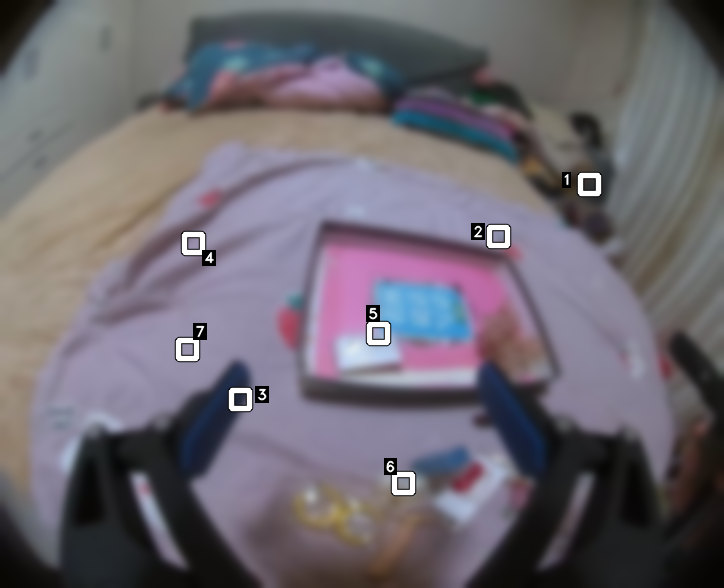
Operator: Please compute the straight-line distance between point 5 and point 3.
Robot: 8 in
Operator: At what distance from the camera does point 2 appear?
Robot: 20 in
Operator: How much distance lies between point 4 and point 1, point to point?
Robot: 84 in
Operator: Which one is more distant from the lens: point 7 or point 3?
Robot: point 7
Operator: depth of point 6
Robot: 7 in
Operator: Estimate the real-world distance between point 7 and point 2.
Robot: 22 in
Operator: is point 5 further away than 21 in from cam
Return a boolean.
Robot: false
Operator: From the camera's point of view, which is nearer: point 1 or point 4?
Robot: point 4
